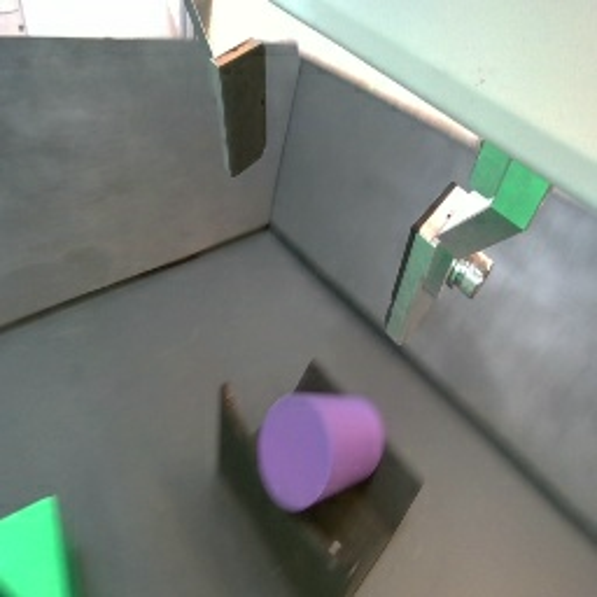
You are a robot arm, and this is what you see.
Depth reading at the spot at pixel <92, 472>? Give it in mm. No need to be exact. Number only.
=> 277
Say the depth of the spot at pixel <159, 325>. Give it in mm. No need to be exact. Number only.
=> 384
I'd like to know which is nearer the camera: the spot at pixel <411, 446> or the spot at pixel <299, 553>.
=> spot at pixel <299, 553>
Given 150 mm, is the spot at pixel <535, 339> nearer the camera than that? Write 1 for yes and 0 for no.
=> 0
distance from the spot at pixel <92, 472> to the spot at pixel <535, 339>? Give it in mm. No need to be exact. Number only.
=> 409
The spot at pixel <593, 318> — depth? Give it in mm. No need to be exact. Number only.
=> 345
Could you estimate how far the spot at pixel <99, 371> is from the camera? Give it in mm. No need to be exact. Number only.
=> 335
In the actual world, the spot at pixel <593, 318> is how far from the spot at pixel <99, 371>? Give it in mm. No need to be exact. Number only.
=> 468
